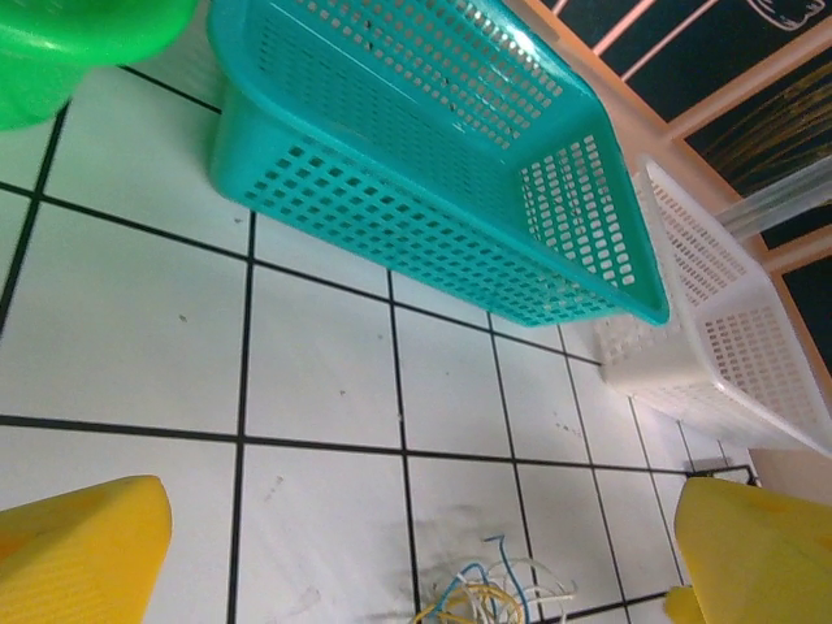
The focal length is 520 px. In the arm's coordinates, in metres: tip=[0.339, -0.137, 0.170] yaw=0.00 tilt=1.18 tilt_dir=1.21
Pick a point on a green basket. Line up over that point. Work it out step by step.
Green basket: at (53, 39)
Where the gripper would land: (144, 579)
Error right in the picture ≈ -0.094 m
Error up in the picture ≈ 0.132 m
Picture right, in the arm's axes = (cos(yaw), sin(yaw)) = (cos(0.00), sin(0.00)) = (1.000, 0.000)
Picture up, in the arm's axes = (-sin(yaw), cos(yaw)) = (0.000, 1.000)
Move = error right * picture right + error up * picture up = -0.094 * (1.000, 0.000) + 0.132 * (0.000, 1.000) = (-0.094, 0.132) m
Goal = tip + move = (0.339, -0.137) + (-0.094, 0.132) = (0.245, -0.005) m
Length of the move = sqrt((-0.094)^2 + 0.132^2) = 0.162 m
Lined up already (within 0.02 m)? 0.162 >= 0.02, so no
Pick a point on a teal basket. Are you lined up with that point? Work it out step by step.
Teal basket: at (417, 133)
Where the gripper would land: (144, 579)
Error right in the picture ≈ 0.124 m
Error up in the picture ≈ 0.357 m
Picture right, in the arm's axes = (cos(yaw), sin(yaw)) = (cos(0.00), sin(0.00)) = (1.000, 0.000)
Picture up, in the arm's axes = (-sin(yaw), cos(yaw)) = (0.000, 1.000)
Move = error right * picture right + error up * picture up = 0.124 * (1.000, 0.000) + 0.357 * (0.000, 1.000) = (0.124, 0.357) m
Goal = tip + move = (0.339, -0.137) + (0.124, 0.357) = (0.463, 0.220) m
Length of the move = sqrt(0.124^2 + 0.357^2) = 0.378 m
Lined up (within 0.02 m)? 0.378 >= 0.02, so no
